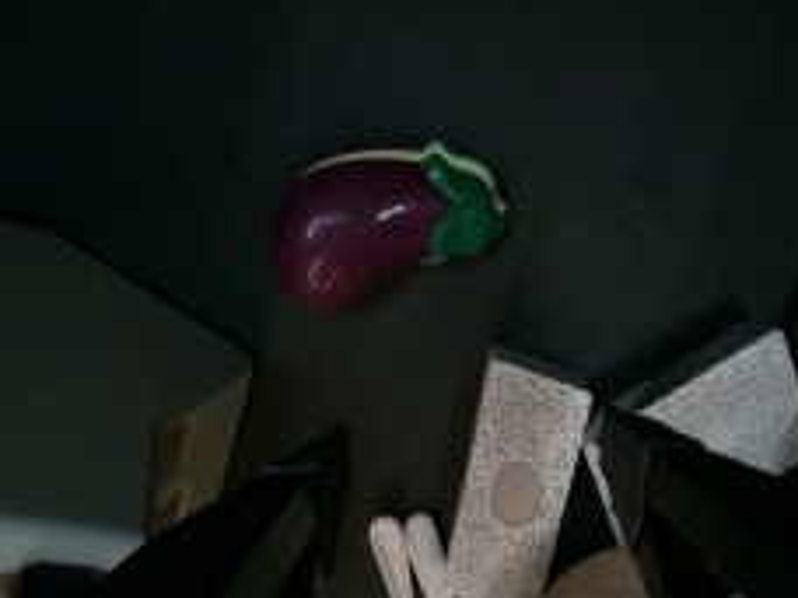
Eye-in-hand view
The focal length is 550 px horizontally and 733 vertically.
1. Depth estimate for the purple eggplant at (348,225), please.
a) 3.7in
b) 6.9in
b)
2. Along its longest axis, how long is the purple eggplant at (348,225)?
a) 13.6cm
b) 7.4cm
b)
